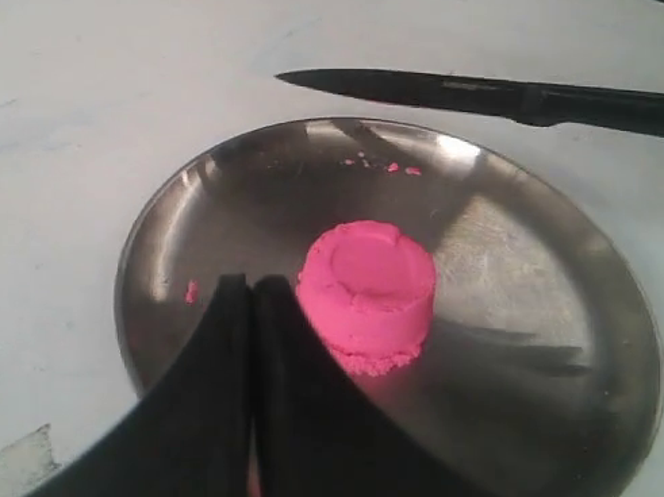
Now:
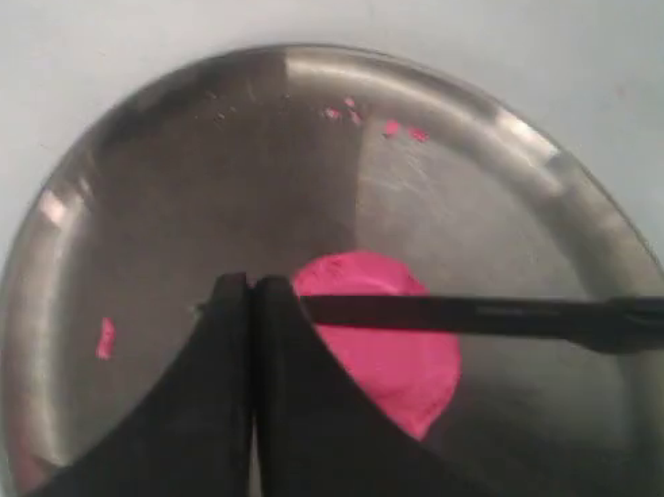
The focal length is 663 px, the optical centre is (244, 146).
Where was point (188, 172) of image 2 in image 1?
[245, 197]
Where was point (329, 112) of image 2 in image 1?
[347, 161]
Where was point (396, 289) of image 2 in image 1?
[390, 240]
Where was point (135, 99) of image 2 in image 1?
[207, 153]
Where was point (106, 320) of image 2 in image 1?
[192, 281]
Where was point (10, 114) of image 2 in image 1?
[126, 172]
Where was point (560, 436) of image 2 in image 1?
[536, 346]
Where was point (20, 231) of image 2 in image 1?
[135, 225]
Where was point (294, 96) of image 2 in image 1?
[319, 152]
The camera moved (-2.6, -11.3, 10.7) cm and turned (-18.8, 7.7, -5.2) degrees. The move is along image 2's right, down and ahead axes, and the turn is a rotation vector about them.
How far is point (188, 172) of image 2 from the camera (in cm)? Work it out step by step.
In image 1: (245, 197)
Lens distortion: small
Corrected for the turn = (245, 197) rotated by (18.8, -7.7, 5.2) degrees = (159, -29)
Shift in y = -29 - 172 = -201 px
Pixels from centre = -29 - 146 = -175 px
Depth = (focal length × move down - pixels from centre × move ahead) / shift = (663 × (-11.3) - (-175) × 10.7) / (-201) = (-7491.9 - (-1872.5)) / (-201) = -5619.4 / (-201) = 28.0 cm
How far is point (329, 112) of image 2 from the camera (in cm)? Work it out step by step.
In image 1: (347, 161)
Lens distortion: small
Corrected for the turn = (347, 161) rotated by (18.8, -7.7, 5.2) degrees = (267, -56)
Shift in y = -56 - 112 = -168 px
Pixels from centre = -56 - 146 = -202 px
Depth = (focal length × move down - pixels from centre × move ahead) / shift = (663 × (-11.3) - (-202) × 10.7) / (-168) = (-7491.9 - (-2161.4)) / (-168) = -5330.5 / (-168) = 31.7 cm
